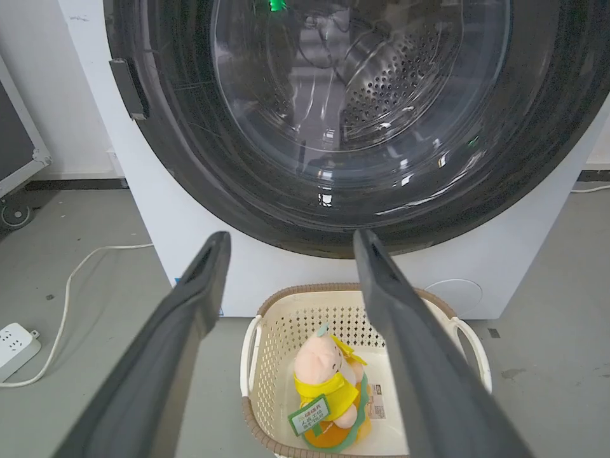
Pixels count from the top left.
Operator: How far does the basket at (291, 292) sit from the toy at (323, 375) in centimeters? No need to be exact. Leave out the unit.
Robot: 14
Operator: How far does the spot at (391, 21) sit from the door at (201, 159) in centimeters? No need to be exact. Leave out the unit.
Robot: 26
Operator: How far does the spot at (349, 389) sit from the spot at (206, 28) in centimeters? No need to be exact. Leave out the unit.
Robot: 46
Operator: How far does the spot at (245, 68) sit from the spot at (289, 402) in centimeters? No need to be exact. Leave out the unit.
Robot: 46
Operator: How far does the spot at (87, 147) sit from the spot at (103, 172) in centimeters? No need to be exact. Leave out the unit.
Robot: 10
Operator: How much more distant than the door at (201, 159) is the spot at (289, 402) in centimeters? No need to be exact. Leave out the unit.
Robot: 11
